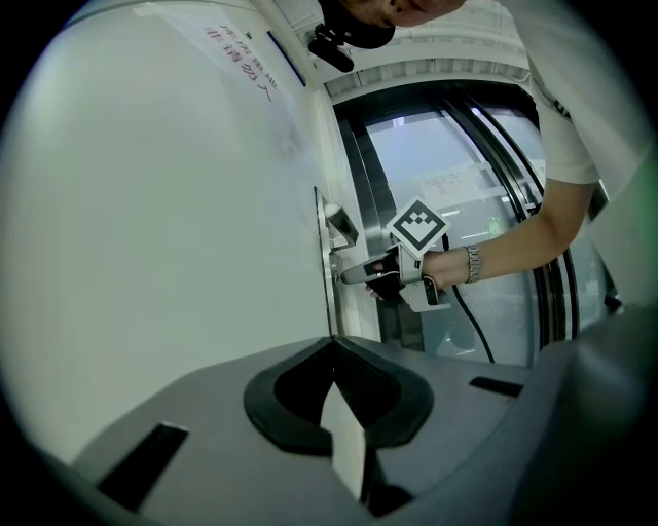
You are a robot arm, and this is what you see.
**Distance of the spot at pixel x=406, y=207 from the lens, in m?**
about 0.191 metres

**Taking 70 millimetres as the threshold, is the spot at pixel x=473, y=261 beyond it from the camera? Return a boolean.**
true

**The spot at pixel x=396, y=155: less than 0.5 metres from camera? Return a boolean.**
false

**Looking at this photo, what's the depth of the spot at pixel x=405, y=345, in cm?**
about 64.2 centimetres

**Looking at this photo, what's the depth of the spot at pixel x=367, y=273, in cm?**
about 23.9 centimetres

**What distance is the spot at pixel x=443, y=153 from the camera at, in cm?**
about 67.6 centimetres

